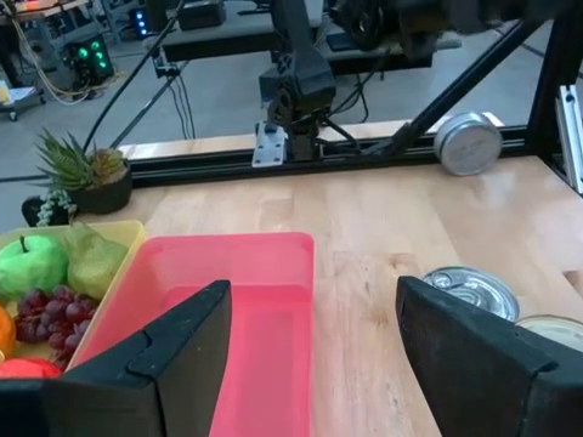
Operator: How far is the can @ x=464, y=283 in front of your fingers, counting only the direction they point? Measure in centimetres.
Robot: 22.7cm.
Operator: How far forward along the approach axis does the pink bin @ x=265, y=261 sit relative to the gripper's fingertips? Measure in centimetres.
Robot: 30.0cm.
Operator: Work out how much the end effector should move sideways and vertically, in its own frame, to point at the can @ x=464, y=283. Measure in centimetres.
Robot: 16.5cm to the right and 12.2cm down.
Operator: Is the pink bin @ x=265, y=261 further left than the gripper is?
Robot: Yes.
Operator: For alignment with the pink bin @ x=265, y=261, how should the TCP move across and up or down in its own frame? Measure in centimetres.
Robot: 2.2cm to the left and 13.4cm down.
